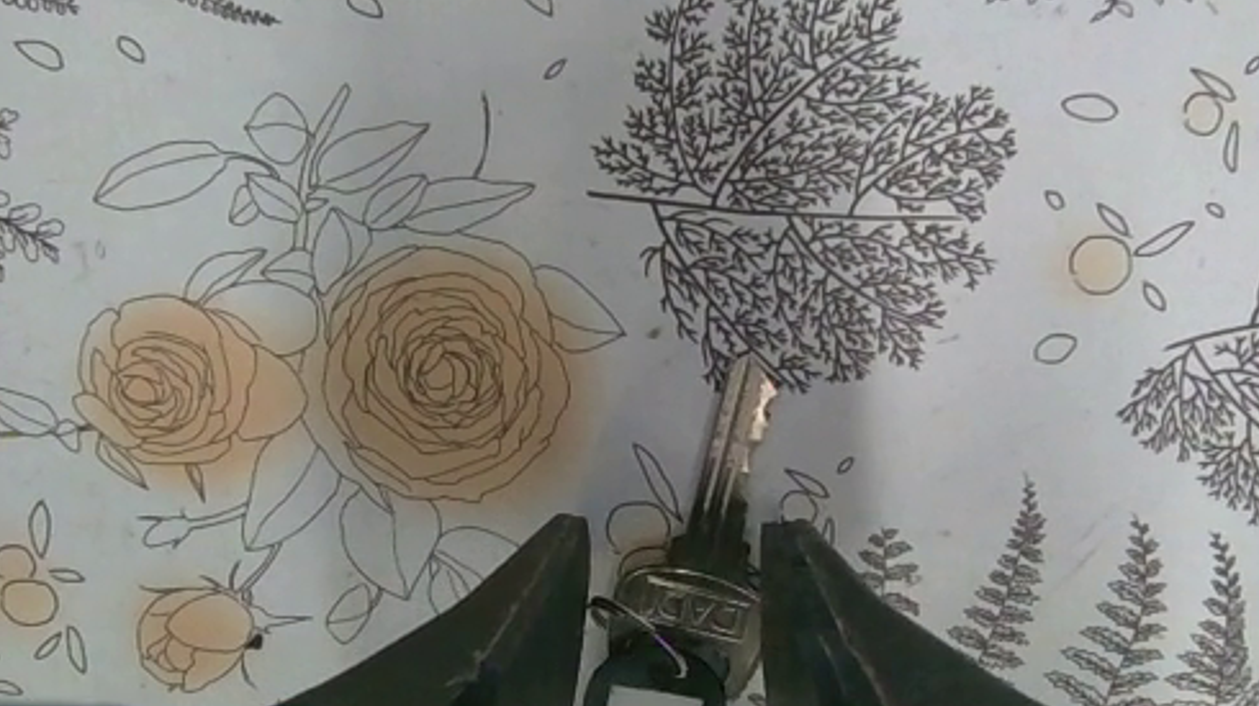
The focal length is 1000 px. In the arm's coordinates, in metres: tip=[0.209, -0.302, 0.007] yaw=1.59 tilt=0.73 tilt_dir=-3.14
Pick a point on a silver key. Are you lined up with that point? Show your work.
Silver key: pixel (700, 602)
Spot straight below the gripper: (666, 544)
Gap right in the picture ≈ 0.006 m
Gap up in the picture ≈ -0.009 m
Picture right, in the arm's axes = (cos(yaw), sin(yaw)) = (cos(1.59), sin(1.59)) = (-0.019, 1.000)
Picture up, in the arm's axes = (-sin(yaw), cos(yaw)) = (-1.000, -0.019)
Move = gap right × picture right + gap up × picture up = 0.006 × (-0.019, 1.000) + (-0.009) × (-1.000, -0.019) = (0.009, 0.006) m
Goal = tip + move = (0.209, -0.302) + (0.009, 0.006) = (0.218, -0.296) m
Distance to move = √(0.009² + 0.006²) = 0.011 m
Lined up (within 0.02 m)? 0.011 < 0.02, so yes
